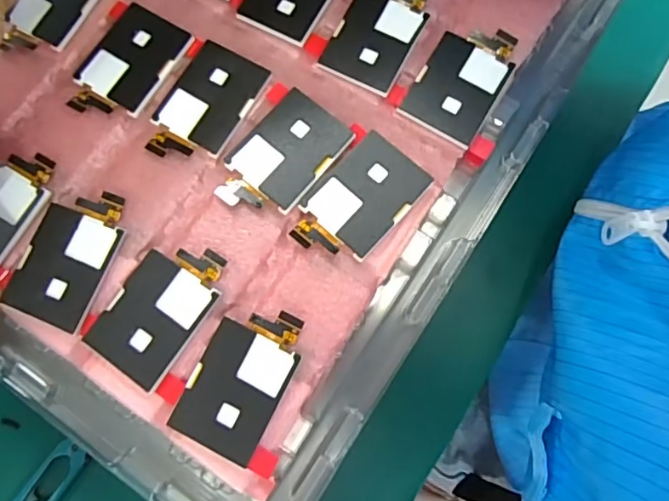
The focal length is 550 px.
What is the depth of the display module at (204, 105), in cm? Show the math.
Edges: (237, 54), (181, 139)
Physical size ~ 4.5 cm
Size in pixels = sqrt((237 - 181)**2 + (139 - 54)**2) = 102 px
Depth = focal length * physical size / size in pixels = 550 * 4.5 / 102 = 24.3 cm
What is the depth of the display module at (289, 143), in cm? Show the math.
Edges: (323, 109), (252, 189)
Physical size ~ 4.6 cm
Size in pixels = sqrt((323 - 252)**2 + (189 - 109)**2) = 107 px
Depth = focal length * physical size / size in pixels = 550 * 4.6 / 107 = 23.6 cm
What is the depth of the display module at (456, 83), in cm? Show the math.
Edges: (479, 46), (431, 129)
Physical size ~ 4.3 cm
Size in pixels = sqrt((479 - 431)**2 + (129 - 46)**2) = 96 px
Depth = focal length * physical size / size in pixels = 550 * 4.3 / 96 = 24.6 cm
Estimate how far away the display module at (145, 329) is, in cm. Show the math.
Edges: (216, 253), (125, 376)
Physical size ~ 6.1 cm
Size in pixels = sqrt((216 - 125)**2 + (376 - 253)**2) = 153 px
Depth = focal length * physical size / size in pixels = 550 * 6.1 / 153 = 21.9 cm
